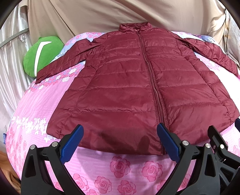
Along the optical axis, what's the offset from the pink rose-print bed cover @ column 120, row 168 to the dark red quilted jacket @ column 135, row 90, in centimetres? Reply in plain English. Roughly 7.7 centimeters farther from the camera.
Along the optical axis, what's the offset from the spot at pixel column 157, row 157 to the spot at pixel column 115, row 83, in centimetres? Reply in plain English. Roughly 10.0 centimeters farther from the camera.
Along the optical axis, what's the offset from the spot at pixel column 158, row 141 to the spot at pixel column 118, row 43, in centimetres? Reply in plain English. Roughly 24.5 centimeters farther from the camera.
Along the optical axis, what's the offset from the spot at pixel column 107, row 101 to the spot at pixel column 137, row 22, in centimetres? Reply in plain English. Roughly 22.7 centimeters farther from the camera.
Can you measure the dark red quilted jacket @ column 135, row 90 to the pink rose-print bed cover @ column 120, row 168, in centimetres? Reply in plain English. About 15.5 centimeters.
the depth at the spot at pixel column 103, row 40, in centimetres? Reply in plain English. Its depth is about 42.4 centimeters.
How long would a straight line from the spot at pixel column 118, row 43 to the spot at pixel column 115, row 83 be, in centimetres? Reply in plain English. That's roughly 25.9 centimeters.
